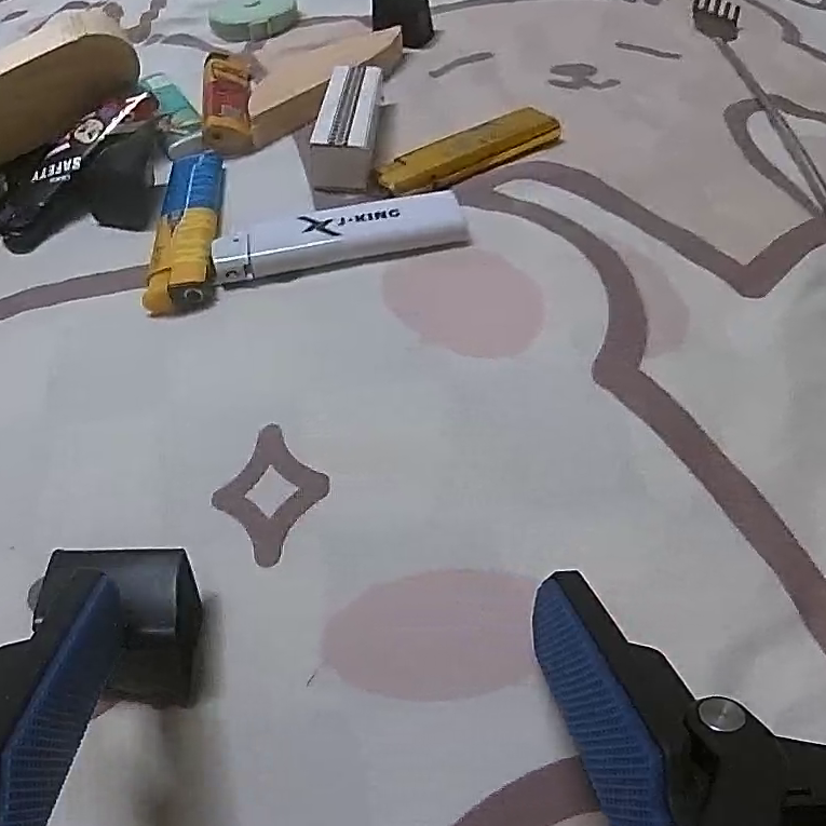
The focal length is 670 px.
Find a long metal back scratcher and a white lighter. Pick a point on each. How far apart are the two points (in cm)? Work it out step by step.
Long metal back scratcher: pixel (717, 17), depth ≈ 27.0 cm
White lighter: pixel (411, 221), depth ≈ 19.5 cm
Gap in the image plane ≈ 24.0 cm
Depth gap = 27.0 - 19.5 = 7.5 cm
Total distance = √(gap in the image plane² + depth gap²) = √(24.0² + 7.5²) = 25.1 cm
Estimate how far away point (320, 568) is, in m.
0.14
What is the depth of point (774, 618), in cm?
11.4
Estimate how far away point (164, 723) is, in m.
0.13
